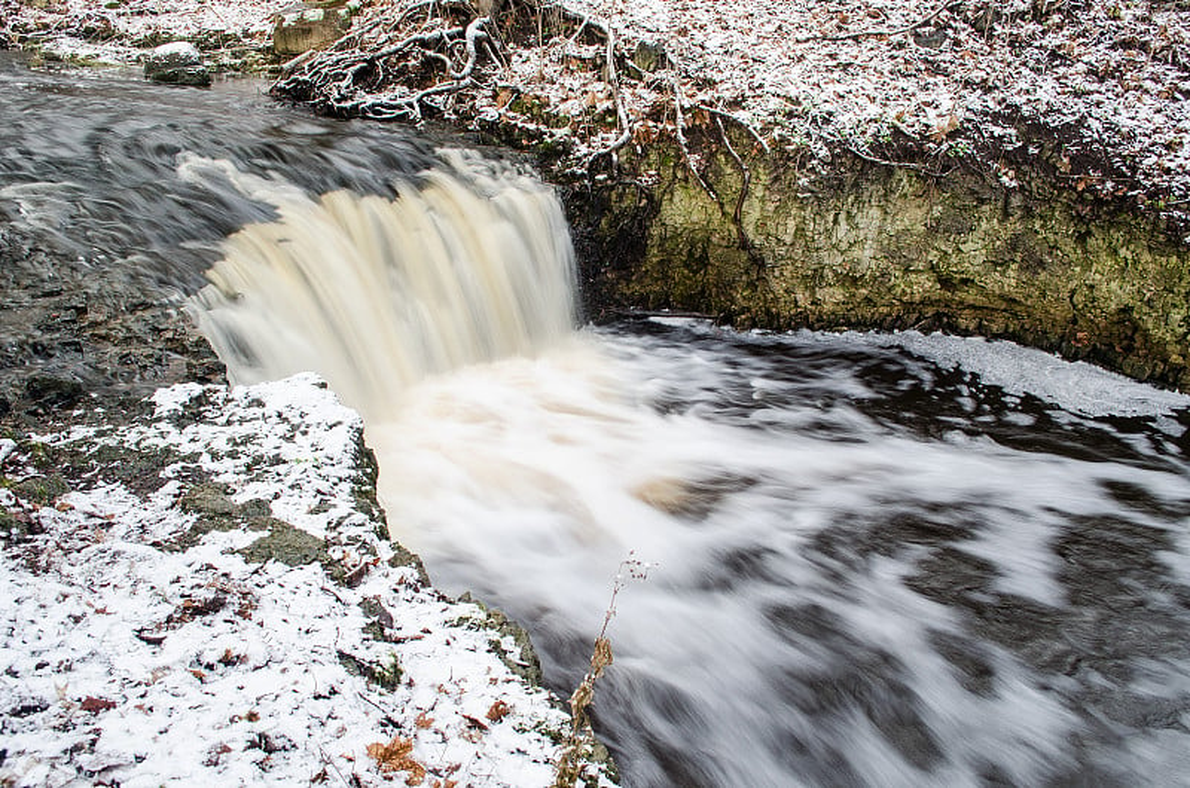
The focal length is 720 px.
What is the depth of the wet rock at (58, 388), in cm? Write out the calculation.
Opposite edges: (24, 390), (85, 392)
Real size ~ 24.7 cm
Size in the image = sqrt((85 - 24)**2 + (392 - 390)**2) = 61 px
Distance from the camera = focal length * real size / size in the image = 720 * 24.7 / 61 = 291.5 cm
